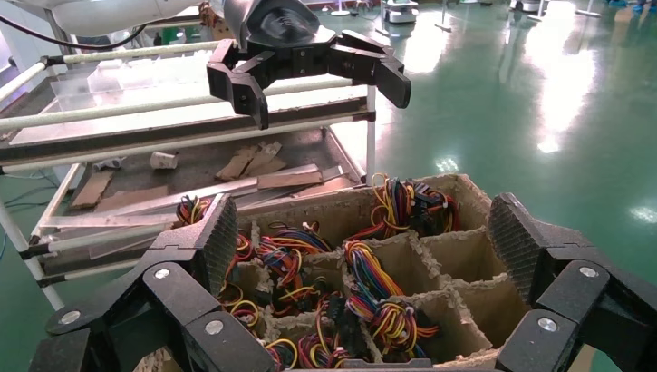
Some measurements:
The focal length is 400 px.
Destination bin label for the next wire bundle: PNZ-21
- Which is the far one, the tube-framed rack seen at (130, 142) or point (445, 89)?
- Probably point (445, 89).
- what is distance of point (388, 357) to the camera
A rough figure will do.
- About 0.4 m.
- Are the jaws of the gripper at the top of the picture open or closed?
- Open
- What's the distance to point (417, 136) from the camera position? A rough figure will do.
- The depth is 3.0 m.
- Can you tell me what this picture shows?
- Black robot grippers are around a divided cardboard box holding bundles of colourful wires, next to a tube-framed rack on a shiny green floor.
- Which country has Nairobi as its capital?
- Kenya
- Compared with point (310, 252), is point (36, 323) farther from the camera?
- Yep.
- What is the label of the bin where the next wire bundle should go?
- The next wire bundle should go in the bin labelled PNZ-21.
